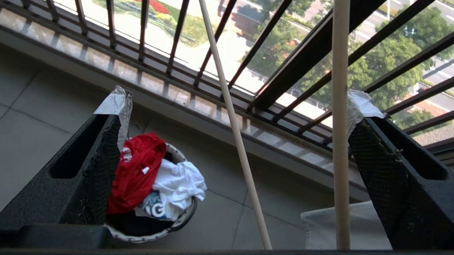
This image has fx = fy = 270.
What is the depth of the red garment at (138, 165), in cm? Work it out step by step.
Physical size ≈ 27.3 cm
Edge pixels: (122, 213), (150, 133)
Size in pixels = √((150 - 122)² + (213 - 133)²) = 85 px
Distance from the camera = focal length × physical size / size in pixels = 270 × 27.3 / 85 = 86.7 cm
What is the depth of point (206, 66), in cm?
102.4
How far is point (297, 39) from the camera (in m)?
0.82
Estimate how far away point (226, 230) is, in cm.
124.5
